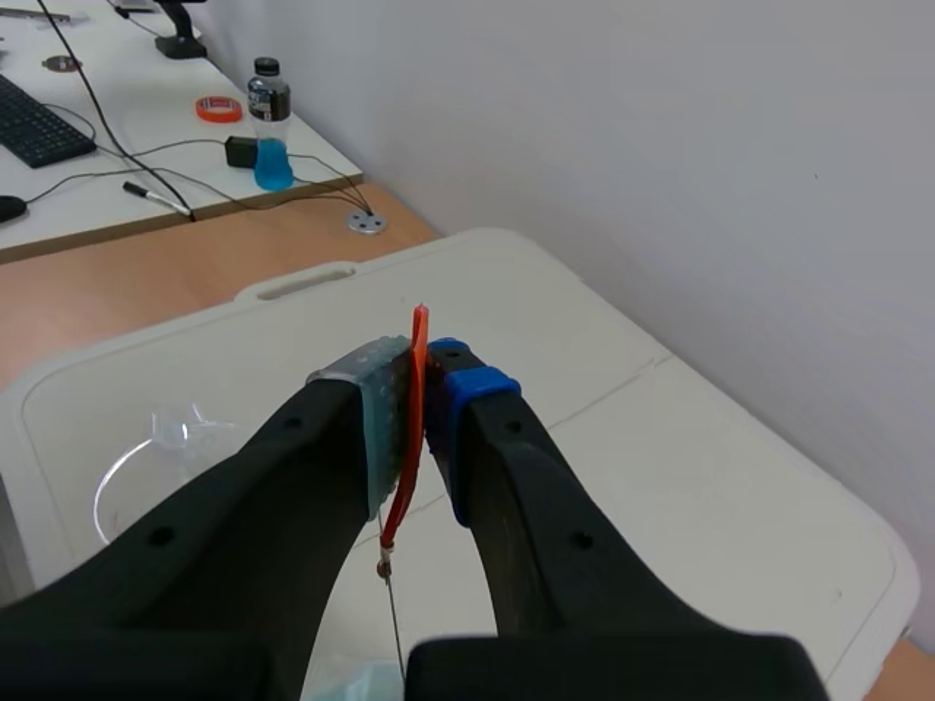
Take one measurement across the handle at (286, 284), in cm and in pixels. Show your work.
Real size ≈ 12.7 cm
Opposite edges: (237, 300), (356, 263)
Size in pixels = √((356 - 237)² + (300 - 263)²) = 125 px
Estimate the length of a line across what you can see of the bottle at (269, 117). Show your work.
Real size ≈ 22.3 cm
Opposite edges: (267, 57), (272, 190)
Size in pixels = √((272 - 267)² + (190 - 57)²) = 133 px
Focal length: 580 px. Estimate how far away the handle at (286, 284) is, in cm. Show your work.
Depth = focal length × real size / size in pixels = 580 × 12.7 / 125 = 58.9 cm
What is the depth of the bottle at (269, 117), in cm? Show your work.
Depth = focal length × real size / size in pixels = 580 × 22.3 / 133 = 97.2 cm
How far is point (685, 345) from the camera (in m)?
0.737
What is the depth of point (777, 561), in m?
0.441
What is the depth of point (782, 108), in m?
0.552
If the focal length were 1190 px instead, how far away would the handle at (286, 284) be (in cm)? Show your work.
Depth = focal length × real size / size in pixels = 1190 × 12.7 / 125 = 120.9 cm
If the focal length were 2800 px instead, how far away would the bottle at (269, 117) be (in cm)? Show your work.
Depth = focal length × real size / size in pixels = 2800 × 22.3 / 133 = 469.5 cm
